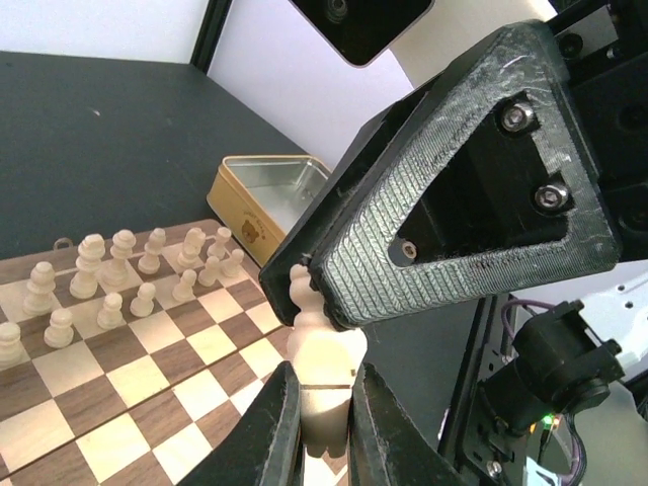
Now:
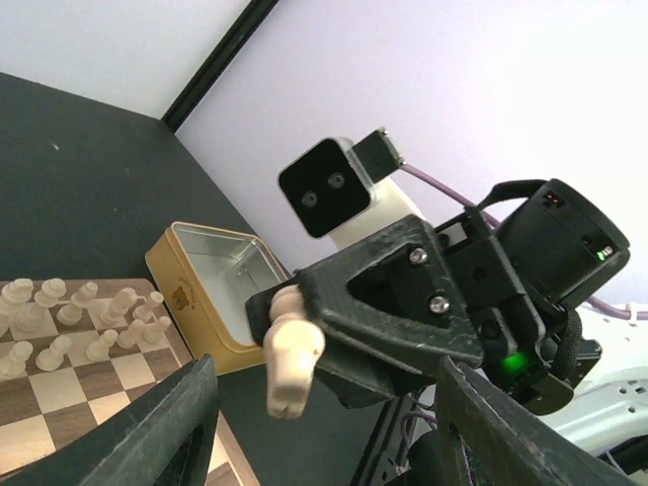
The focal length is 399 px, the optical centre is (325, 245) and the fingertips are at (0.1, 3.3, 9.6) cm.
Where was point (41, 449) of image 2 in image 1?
[155, 383]
